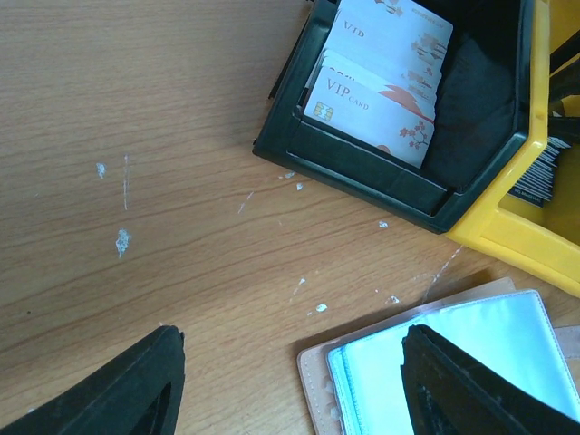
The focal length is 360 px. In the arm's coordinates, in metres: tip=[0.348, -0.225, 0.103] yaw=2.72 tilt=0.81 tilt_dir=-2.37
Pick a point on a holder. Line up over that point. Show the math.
Holder: pixel (319, 381)
Going straight down, the gripper lands at: (226, 340)
Offset right in the picture ≈ 0.047 m
Offset up in the picture ≈ -0.019 m
Picture right, in the arm's axes = (cos(yaw), sin(yaw)) = (cos(2.72), sin(2.72)) = (-0.912, 0.409)
Picture up, in the arm's axes = (-sin(yaw), cos(yaw)) = (-0.409, -0.912)
Move = offset right · picture right + offset up · picture up = 0.047 · (-0.912, 0.409) + (-0.019) · (-0.409, -0.912) = (-0.035, 0.037) m
Goal = tip + move = (0.348, -0.225) + (-0.035, 0.037) = (0.313, -0.188) m
Distance to move = √((-0.035)² + 0.037²) = 0.051 m
Lined up before the move (within 0.02 m)? 0.051 ≥ 0.02, so no
